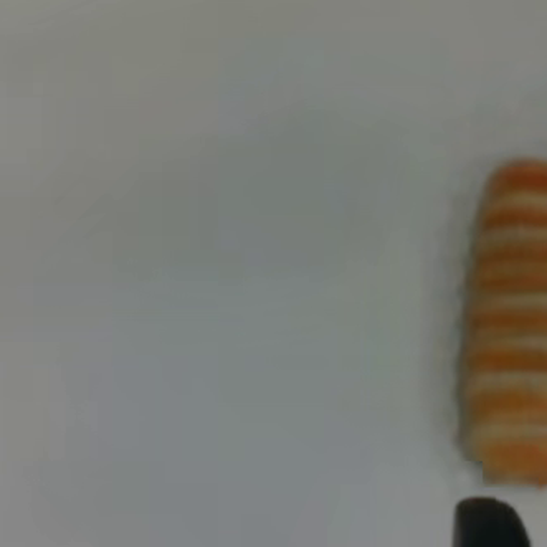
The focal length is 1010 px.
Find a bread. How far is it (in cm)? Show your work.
Pixel: (536, 321)
Endpoints: (528, 484), (546, 161)
Apparent size = √((546 - 528)² + (484 - 161)²) = 324 px
Physical size ≈ 14.9 cm
Distance = focal length × physical size / apparent size = 1010 × 14.9 / 324 = 46.4 cm
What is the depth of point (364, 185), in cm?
50.3
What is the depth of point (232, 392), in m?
0.473
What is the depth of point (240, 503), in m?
0.457
